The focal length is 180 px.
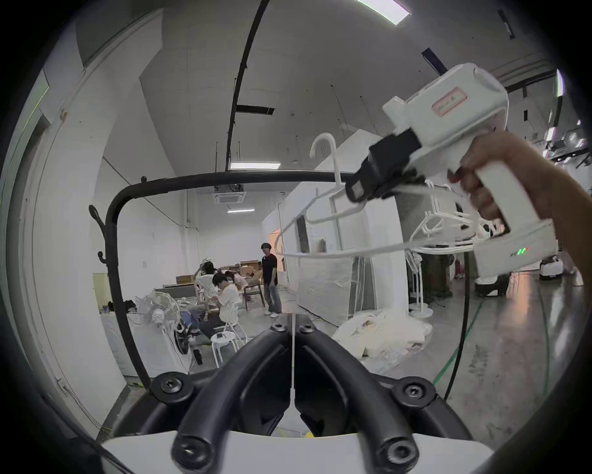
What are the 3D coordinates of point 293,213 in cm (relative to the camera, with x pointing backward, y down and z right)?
(-505.4, -71.6, -7.7)

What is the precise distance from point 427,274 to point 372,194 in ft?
11.918

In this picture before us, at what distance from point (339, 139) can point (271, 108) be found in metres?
2.530

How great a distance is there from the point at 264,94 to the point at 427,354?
5853 millimetres

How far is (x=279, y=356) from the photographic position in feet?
0.241

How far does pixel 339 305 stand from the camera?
104.90 inches

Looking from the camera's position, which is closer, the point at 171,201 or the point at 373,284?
the point at 373,284

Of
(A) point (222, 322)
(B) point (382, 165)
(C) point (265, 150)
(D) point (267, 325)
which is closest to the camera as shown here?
(B) point (382, 165)

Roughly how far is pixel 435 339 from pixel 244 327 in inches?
125.52

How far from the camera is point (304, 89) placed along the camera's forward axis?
3.444m

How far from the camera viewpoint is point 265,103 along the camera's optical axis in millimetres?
3787

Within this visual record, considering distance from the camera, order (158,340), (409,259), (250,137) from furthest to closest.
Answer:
(250,137), (409,259), (158,340)

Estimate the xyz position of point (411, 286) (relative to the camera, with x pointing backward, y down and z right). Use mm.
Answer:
(-2715, 894, 2117)

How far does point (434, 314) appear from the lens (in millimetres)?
2020

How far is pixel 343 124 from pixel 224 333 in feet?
20.362

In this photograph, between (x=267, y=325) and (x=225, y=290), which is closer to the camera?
(x=225, y=290)

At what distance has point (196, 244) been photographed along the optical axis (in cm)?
696.6

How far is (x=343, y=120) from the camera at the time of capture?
4.639 m

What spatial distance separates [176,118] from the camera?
10.938 ft

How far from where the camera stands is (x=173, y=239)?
555.5 cm

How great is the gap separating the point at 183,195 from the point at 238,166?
530.6 cm

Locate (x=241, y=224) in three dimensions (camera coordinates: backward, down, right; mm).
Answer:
(-7120, -556, -2311)
